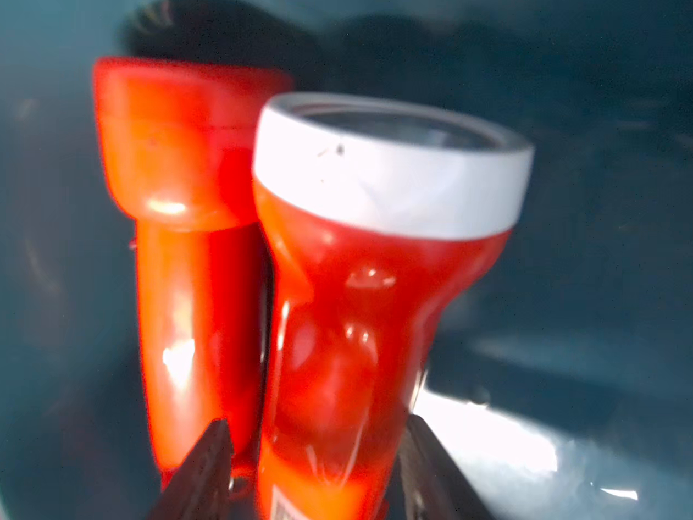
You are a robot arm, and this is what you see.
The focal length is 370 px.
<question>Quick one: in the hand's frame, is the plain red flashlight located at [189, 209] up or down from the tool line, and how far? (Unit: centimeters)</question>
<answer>up: 6.1 cm</answer>
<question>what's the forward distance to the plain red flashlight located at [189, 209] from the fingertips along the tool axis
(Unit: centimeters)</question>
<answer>0.7 cm</answer>
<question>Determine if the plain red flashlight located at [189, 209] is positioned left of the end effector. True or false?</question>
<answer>true</answer>
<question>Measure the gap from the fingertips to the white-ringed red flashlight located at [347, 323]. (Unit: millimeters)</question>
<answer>46 mm</answer>
